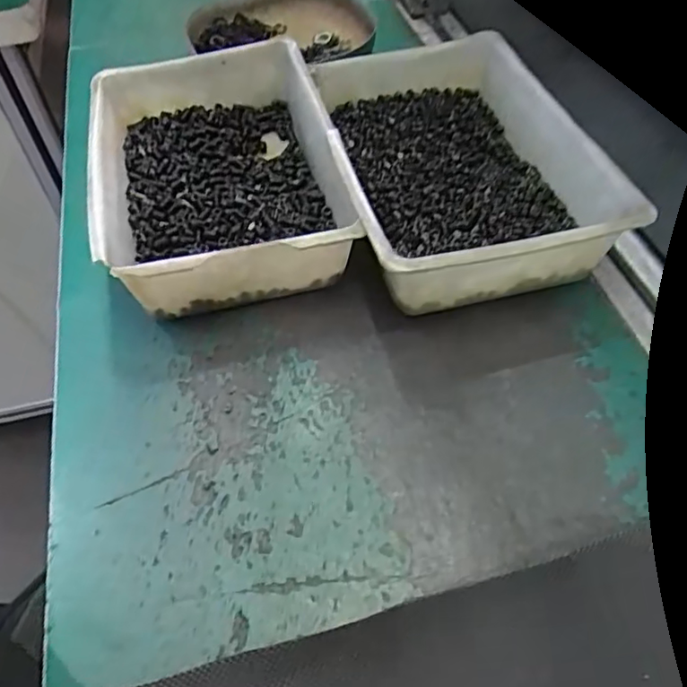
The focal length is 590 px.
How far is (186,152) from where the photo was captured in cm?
37.9

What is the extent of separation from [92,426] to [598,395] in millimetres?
248

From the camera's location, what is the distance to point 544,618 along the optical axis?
0.725ft

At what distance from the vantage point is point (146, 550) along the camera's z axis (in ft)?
0.83

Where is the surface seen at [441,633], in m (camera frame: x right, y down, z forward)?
(0.037, 0.108, 0.220)

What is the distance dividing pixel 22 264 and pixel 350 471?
0.66 meters

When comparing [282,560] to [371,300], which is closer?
[282,560]

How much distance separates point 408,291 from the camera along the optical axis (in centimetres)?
29.8

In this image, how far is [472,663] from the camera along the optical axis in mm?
215

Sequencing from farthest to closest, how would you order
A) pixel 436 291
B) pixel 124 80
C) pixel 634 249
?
pixel 124 80
pixel 634 249
pixel 436 291

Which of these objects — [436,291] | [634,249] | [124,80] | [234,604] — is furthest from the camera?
[124,80]

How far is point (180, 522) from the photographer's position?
0.26 meters

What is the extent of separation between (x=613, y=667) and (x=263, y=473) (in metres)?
0.16

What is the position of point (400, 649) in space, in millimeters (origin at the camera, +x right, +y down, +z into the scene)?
(21, 114, 218)

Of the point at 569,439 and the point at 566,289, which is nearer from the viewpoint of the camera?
the point at 569,439

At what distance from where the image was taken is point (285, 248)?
0.29 m

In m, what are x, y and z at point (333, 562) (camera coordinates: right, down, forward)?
(-0.004, 0.092, 0.247)

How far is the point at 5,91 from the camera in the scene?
2.033 ft

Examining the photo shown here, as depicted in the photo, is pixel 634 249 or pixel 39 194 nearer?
pixel 634 249

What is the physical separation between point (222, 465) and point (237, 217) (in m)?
0.14

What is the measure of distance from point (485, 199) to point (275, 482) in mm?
202

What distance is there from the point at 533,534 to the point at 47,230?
708 mm

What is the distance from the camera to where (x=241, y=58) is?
38.9 centimetres
